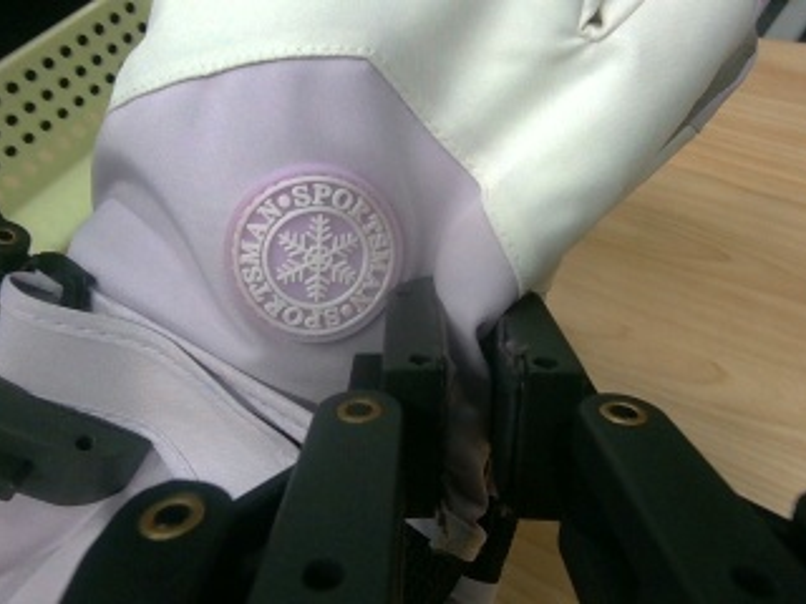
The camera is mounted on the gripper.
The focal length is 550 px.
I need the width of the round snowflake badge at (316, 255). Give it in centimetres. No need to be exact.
3 centimetres
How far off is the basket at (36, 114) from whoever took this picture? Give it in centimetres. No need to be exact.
Depth: 39 centimetres.
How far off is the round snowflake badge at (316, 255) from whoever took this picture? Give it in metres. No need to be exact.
0.09 metres from the camera.
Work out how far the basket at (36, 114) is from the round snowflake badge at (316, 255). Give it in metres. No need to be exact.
They're about 0.41 metres apart.
